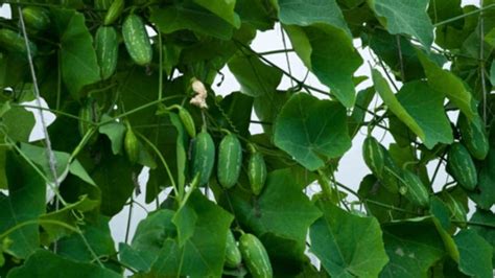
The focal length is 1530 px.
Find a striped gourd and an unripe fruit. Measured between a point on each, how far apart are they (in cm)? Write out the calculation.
Striped gourd: at (203, 157), depth ≈ 138.1 cm
Unripe fruit: at (229, 161), depth ≈ 140.3 cm
Gap across the image ≈ 2.4 cm
Depth gap = 140.3 - 138.1 = 2.2 cm
Straight-line distance = sqrt(gap across the image^2 + depth gap^2) = sqrt(2.4^2 + 2.2^2) = 3.3 cm
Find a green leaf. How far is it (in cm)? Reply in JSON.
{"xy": [276, 208], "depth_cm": 143.9}
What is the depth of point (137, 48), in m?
1.40
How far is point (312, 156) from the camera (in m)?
1.43
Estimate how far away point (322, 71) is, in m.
1.45
